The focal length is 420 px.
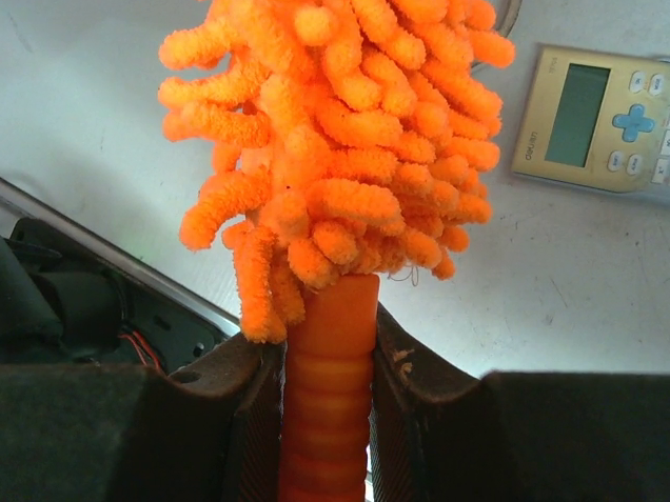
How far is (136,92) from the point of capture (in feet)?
1.072

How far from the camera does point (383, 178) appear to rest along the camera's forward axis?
9.9cm

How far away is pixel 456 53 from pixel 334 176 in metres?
0.045

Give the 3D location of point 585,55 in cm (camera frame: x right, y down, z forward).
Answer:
(14.9, -11.7, 24.8)

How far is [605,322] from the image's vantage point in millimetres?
256

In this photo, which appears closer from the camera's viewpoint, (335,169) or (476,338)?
(335,169)

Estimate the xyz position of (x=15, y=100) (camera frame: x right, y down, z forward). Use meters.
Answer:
(-0.271, -0.128, 0.352)

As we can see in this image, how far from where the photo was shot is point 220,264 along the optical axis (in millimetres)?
310

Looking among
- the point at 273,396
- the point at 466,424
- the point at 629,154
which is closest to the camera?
the point at 466,424

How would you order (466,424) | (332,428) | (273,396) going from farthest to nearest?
1. (332,428)
2. (273,396)
3. (466,424)

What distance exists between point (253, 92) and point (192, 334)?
24.4cm

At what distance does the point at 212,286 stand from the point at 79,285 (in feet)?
0.287

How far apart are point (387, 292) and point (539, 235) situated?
104 millimetres

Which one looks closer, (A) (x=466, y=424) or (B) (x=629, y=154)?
(A) (x=466, y=424)

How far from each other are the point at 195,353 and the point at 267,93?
0.831 feet

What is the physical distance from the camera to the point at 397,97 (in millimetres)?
98

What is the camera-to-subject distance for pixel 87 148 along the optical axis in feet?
1.101

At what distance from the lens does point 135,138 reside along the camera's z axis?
1.071 ft

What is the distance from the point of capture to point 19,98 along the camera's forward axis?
0.351 metres

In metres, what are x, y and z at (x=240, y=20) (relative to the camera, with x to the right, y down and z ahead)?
(-0.020, -0.049, 0.089)

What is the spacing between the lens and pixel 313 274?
3.83 inches

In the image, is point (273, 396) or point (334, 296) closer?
point (273, 396)

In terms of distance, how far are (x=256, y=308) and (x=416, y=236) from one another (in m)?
0.045
